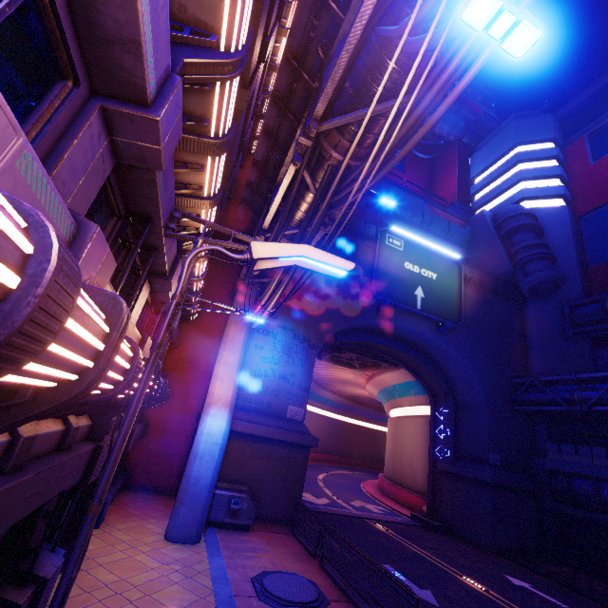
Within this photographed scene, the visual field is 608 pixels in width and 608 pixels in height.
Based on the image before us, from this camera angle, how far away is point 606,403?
687 inches

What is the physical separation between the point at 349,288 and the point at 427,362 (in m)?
9.45

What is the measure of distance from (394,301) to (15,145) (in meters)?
19.9

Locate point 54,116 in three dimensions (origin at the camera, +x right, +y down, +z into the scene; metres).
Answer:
(-2.34, -1.76, 2.86)

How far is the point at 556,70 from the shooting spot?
160 feet

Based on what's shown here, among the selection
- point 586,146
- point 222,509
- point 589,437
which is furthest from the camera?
point 586,146

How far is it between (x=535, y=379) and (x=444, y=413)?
683 centimetres

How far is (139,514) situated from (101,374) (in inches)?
482

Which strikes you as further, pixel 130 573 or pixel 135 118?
pixel 130 573

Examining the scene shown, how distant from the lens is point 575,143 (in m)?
29.8

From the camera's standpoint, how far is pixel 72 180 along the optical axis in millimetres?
3205

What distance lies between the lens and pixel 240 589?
26.2 ft

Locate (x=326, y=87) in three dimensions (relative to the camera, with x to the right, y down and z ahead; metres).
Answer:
(0.47, -4.57, 6.43)

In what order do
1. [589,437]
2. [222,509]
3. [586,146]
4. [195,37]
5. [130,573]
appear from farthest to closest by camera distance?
1. [586,146]
2. [589,437]
3. [222,509]
4. [130,573]
5. [195,37]

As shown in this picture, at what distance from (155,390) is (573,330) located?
2840cm

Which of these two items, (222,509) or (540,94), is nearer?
(222,509)

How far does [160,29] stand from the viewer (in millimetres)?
3064

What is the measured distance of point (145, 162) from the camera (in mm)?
4055

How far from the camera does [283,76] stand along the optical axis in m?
10.6

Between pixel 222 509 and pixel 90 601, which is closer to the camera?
pixel 90 601

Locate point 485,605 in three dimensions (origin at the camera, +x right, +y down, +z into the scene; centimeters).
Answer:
(637, 1056, 1064)

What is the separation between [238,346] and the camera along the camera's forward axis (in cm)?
1457

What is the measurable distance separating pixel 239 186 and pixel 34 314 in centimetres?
2239
